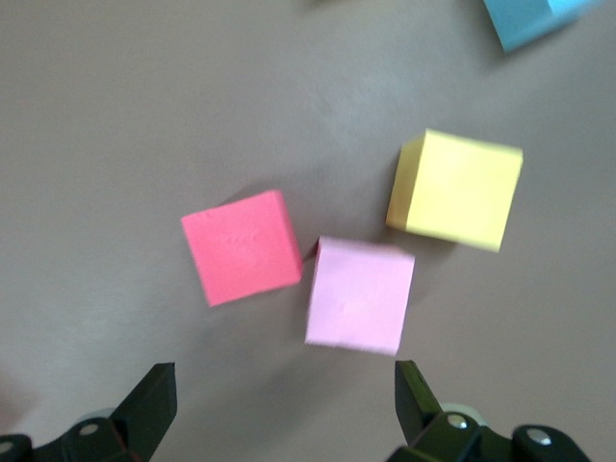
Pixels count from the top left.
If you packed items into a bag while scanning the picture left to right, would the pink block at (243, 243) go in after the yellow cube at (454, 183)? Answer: No
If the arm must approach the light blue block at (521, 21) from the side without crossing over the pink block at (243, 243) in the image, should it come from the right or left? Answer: Right
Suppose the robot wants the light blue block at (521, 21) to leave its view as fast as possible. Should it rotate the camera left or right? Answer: Left
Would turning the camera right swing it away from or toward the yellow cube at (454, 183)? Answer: Toward
